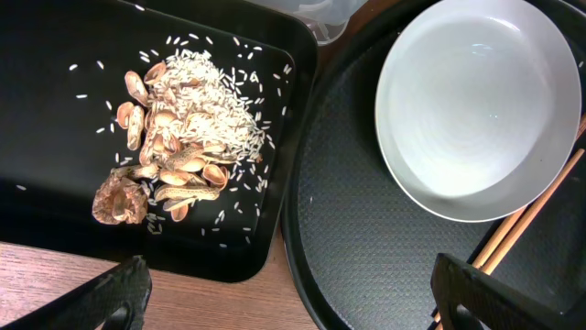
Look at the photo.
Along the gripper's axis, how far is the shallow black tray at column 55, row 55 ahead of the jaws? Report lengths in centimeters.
15.7 cm or so.
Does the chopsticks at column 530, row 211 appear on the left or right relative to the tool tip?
Right, judging by the image.
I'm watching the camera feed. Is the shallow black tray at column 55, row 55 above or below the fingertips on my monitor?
The shallow black tray at column 55, row 55 appears above the fingertips in the picture.
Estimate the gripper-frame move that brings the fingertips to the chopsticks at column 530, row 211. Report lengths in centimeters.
Using the gripper's own axes, the move from the fingertips to the chopsticks at column 530, row 211 is 22.4 cm to the right, 8.8 cm down and 16.0 cm forward.
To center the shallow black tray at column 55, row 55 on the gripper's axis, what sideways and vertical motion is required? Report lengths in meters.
It's 0.174 m to the left and 0.050 m up.
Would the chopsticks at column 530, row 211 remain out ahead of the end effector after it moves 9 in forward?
no
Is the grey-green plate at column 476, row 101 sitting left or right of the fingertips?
Right, judging by the image.
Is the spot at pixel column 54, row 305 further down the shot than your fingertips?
Yes.
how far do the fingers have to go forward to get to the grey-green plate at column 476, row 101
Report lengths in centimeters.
Around 19.1 cm to go.
